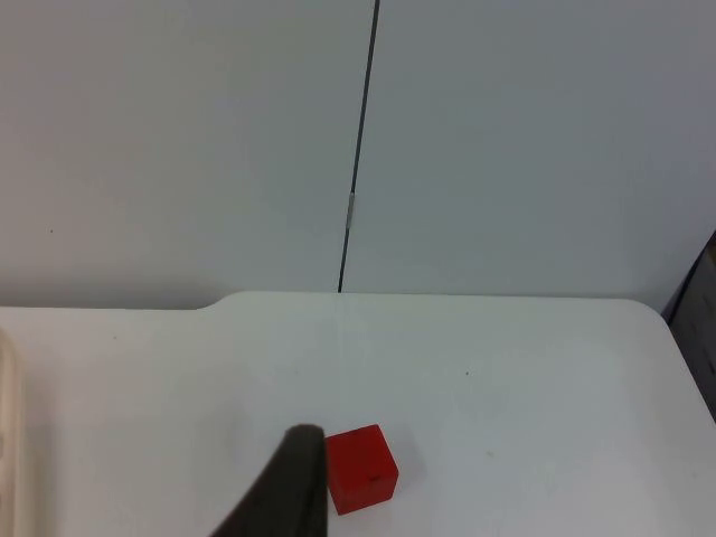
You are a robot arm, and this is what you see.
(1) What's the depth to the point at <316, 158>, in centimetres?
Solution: 62.5 centimetres
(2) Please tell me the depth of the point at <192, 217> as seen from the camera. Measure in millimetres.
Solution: 670 millimetres
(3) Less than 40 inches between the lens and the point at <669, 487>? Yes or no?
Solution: Yes
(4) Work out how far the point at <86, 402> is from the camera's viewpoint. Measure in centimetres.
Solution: 63.6 centimetres
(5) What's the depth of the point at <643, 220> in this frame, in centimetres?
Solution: 72.1 centimetres
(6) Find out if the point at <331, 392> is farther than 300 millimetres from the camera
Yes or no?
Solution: Yes
